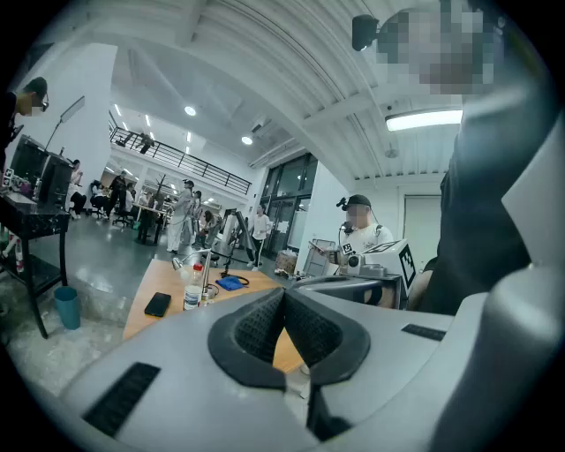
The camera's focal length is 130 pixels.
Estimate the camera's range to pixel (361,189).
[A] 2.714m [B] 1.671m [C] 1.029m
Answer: A
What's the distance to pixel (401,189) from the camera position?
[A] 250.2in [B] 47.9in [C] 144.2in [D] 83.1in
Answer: D
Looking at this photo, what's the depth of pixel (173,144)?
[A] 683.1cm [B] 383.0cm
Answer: B
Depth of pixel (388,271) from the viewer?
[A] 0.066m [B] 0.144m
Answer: B
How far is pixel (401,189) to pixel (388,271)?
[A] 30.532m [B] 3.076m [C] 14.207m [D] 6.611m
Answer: B
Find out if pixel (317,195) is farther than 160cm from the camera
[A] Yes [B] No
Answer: A
